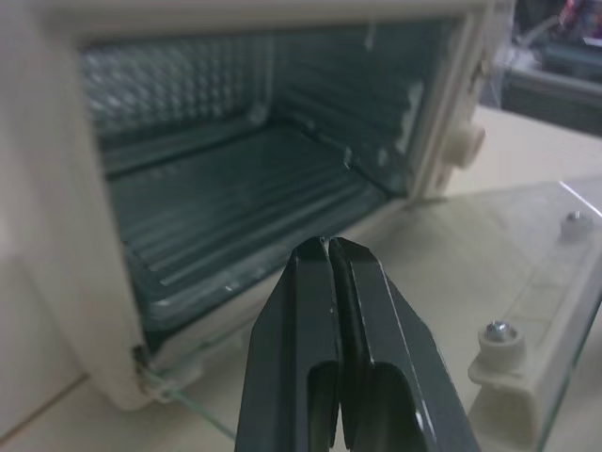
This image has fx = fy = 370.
[request] distance camera the spot at pixel (x=198, y=86)
[mm]
[reply] Around 346 mm
[request] How far apart are the spot at pixel (x=67, y=106) and the spot at pixel (x=389, y=130) in real space, point to point, in mm?
[reply] Around 263 mm
[request] How far does the camera sit from the spot at pixel (x=67, y=106), in mm?
[reply] Around 96 mm
